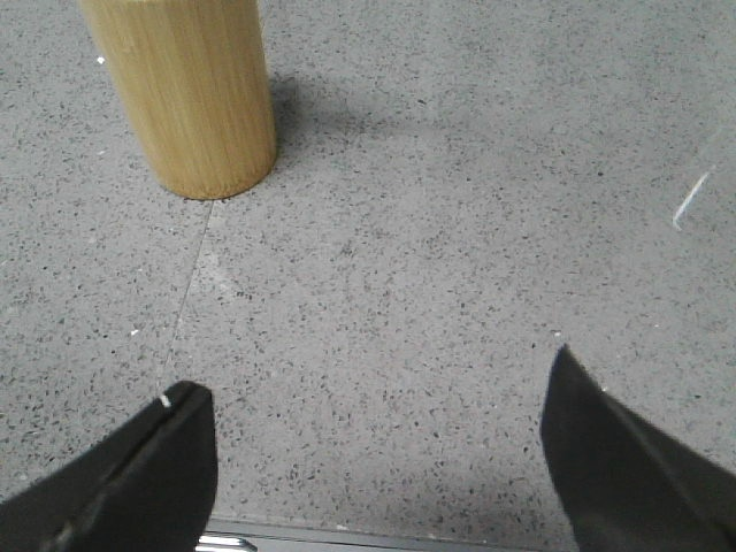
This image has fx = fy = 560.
- Fingertips: closer than 10 centimeters to the bamboo holder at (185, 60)?
- Nope.
